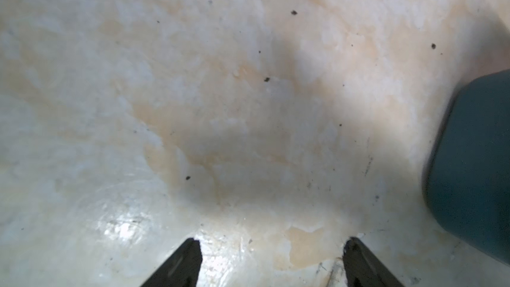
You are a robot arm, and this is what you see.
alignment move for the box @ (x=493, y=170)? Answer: Right: 0.150 m, up: 0.005 m.
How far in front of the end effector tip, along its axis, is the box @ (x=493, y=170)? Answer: 0.049 m.
